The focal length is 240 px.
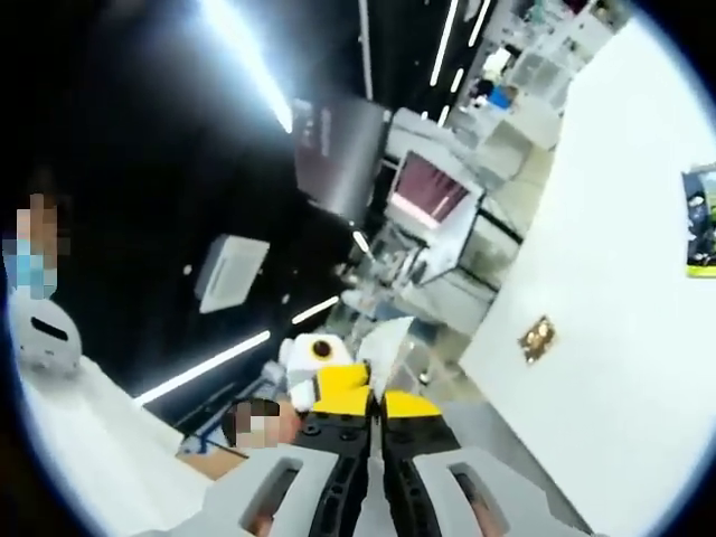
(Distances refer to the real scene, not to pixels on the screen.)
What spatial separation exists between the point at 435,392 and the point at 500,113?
315.4 centimetres

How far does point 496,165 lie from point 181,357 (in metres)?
5.383

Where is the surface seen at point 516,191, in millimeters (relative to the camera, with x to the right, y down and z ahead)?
(1893, -1162, 2575)

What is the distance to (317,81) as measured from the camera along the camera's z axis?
1967 mm

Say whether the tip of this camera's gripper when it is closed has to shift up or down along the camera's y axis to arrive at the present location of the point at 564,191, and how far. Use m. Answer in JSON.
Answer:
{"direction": "up", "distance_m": 0.247}

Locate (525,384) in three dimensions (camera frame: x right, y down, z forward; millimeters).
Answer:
(209, 144, 254)

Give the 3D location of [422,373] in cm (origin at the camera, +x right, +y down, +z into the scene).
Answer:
(36.8, 69.7, 165.1)

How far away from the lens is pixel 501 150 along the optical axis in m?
2.635

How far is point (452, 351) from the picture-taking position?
2.167 meters

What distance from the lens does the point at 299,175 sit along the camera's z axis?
91.4 cm

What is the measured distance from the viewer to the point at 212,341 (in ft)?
10.105

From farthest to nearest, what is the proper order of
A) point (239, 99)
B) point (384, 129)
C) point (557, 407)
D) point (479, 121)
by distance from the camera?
point (479, 121)
point (239, 99)
point (384, 129)
point (557, 407)

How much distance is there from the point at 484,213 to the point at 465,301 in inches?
47.46

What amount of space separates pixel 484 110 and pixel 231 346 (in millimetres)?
5481

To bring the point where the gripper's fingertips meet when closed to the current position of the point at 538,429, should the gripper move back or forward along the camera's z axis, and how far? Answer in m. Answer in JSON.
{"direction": "forward", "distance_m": 0.053}

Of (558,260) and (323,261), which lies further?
(323,261)

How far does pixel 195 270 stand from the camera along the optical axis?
2.147m

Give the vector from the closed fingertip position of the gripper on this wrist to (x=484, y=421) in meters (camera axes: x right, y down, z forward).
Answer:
(0.154, 0.154, 0.150)

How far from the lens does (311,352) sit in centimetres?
24.7

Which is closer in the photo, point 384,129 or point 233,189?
point 384,129

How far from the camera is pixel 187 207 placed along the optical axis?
1649 mm

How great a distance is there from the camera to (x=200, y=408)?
2917 millimetres

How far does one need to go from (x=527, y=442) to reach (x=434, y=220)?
2.511 feet

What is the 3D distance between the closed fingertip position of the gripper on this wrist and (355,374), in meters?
0.023

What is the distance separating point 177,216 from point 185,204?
0.138m

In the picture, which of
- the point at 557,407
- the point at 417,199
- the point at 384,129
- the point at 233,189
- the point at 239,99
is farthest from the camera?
the point at 233,189

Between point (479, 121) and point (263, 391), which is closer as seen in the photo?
point (479, 121)
